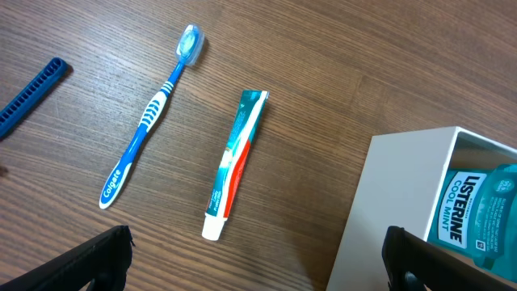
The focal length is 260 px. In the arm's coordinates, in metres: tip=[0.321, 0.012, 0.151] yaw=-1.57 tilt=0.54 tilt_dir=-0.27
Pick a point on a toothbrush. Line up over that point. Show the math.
Toothbrush: pixel (189, 47)
Where the gripper would land: (232, 193)
Offset right in the picture ≈ -0.041 m
Offset up in the picture ≈ 0.130 m
Picture right, in the arm's axes = (cos(yaw), sin(yaw)) = (cos(-1.57), sin(-1.57)) = (0.001, -1.000)
Picture up, in the arm's axes = (-sin(yaw), cos(yaw)) = (1.000, 0.001)
Move = offset right × picture right + offset up × picture up = -0.041 × (0.001, -1.000) + 0.130 × (1.000, 0.001) = (0.130, 0.041) m
New position = tip + move = (0.321, 0.012) + (0.130, 0.041) = (0.451, 0.053) m
Length of the move = √(0.130² + 0.041²) = 0.136 m
Lined up to begin with (within 0.02 m)? 0.136 ≥ 0.02, so no
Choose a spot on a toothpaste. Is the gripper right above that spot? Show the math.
Toothpaste: pixel (254, 98)
Where the gripper would land: (232, 193)
Offset right in the picture ≈ 0.019 m
Offset up in the picture ≈ 0.088 m
Picture right, in the arm's axes = (cos(yaw), sin(yaw)) = (cos(-1.57), sin(-1.57)) = (0.001, -1.000)
Picture up, in the arm's axes = (-sin(yaw), cos(yaw)) = (1.000, 0.001)
Move = offset right × picture right + offset up × picture up = 0.019 × (0.001, -1.000) + 0.088 × (1.000, 0.001) = (0.088, -0.019) m
New position = tip + move = (0.321, 0.012) + (0.088, -0.019) = (0.409, -0.007) m
Length of the move = √(0.088² + (-0.019)²) = 0.090 m
Lined up (within 0.02 m)? 0.090 ≥ 0.02, so no
